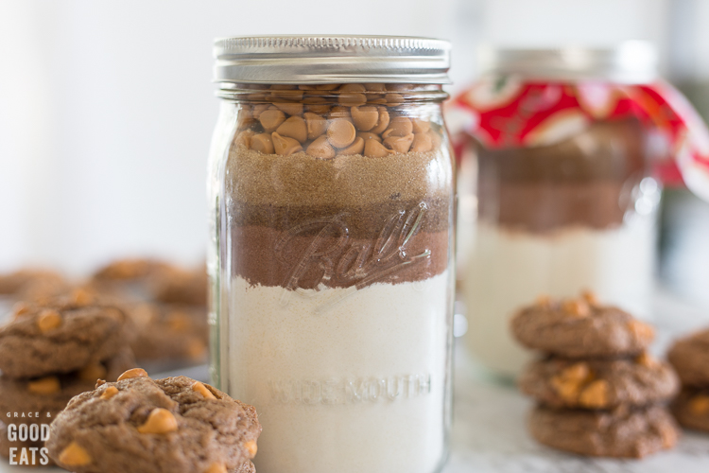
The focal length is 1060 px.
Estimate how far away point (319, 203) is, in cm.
40.6
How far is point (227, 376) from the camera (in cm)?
44.1
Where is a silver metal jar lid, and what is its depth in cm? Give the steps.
Pixel: (331, 60)
Opposite edges: (216, 58), (448, 60)
Apparent size = √((448 − 216)² + (60 − 58)²) = 232 px
Physical size ≈ 8.8 cm
Depth = focal length × physical size / apparent size = 1060 × 8.8 / 232 = 40.2 cm
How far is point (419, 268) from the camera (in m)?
0.424
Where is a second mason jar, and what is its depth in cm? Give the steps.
Pixel: (558, 186)
Opposite edges: (515, 374), (586, 50)
Apparent size = √((586 − 515)² + (374 − 50)²) = 332 px
Physical size ≈ 17.2 cm
Depth = focal length × physical size / apparent size = 1060 × 17.2 / 332 = 54.9 cm
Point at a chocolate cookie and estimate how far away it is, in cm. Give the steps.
Pixel: (598, 382)
Opposite edges: (519, 382), (678, 382)
Apparent size = 678 − 519 = 159 px
Physical size ≈ 7.2 cm
Depth = focal length × physical size / apparent size = 1060 × 7.2 / 159 = 48.0 cm
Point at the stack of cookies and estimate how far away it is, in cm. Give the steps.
Pixel: (595, 380)
Opposite edges: (534, 305), (653, 450)
Apparent size = √((653 − 534)² + (450 − 305)²) = 188 px
Physical size ≈ 8.5 cm
Depth = focal length × physical size / apparent size = 1060 × 8.5 / 188 = 47.9 cm
